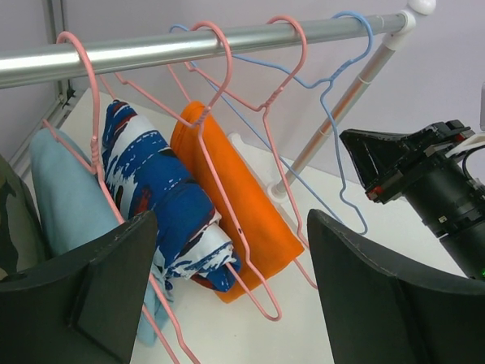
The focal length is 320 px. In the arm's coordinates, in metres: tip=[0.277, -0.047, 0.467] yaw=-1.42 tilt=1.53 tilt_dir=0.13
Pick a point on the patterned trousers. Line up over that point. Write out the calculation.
Patterned trousers: pixel (152, 177)
Going straight down, the gripper lands at: (134, 356)
Gap right in the image ~ -0.032 m (as if seen from straight overhead; perspective puts the point's pixel right of the landing spot)
Gap up in the image ~ 0.161 m
Image right, in the arm's axes = (cos(yaw), sin(yaw)) = (cos(-1.42), sin(-1.42)) = (0.150, -0.989)
Image up, in the arm's axes = (-sin(yaw), cos(yaw)) = (0.989, 0.150)
Move = gap right * image right + gap up * image up = -0.032 * (0.150, -0.989) + 0.161 * (0.989, 0.150) = (0.154, 0.056) m
New position = tip + move = (0.277, -0.047) + (0.154, 0.056) = (0.431, 0.009) m
Distance to move = sqrt(0.154**2 + 0.056**2) = 0.164 m
Already lined up (within 0.02 m)? 0.164 >= 0.02, so no
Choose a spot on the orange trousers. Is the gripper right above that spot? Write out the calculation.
Orange trousers: pixel (241, 202)
Going straight down, the gripper lands at: (134, 356)
Gap right in the image ~ 0.086 m
Gap up in the image ~ 0.155 m
Image right, in the arm's axes = (cos(yaw), sin(yaw)) = (cos(-1.42), sin(-1.42)) = (0.150, -0.989)
Image up, in the arm's axes = (-sin(yaw), cos(yaw)) = (0.989, 0.150)
Move = gap right * image right + gap up * image up = 0.086 * (0.150, -0.989) + 0.155 * (0.989, 0.150) = (0.166, -0.062) m
New position = tip + move = (0.277, -0.047) + (0.166, -0.062) = (0.443, -0.109) m
Distance to move = sqrt(0.166**2 + (-0.062)**2) = 0.177 m
Lined up (within 0.02 m)? 0.177 >= 0.02, so no
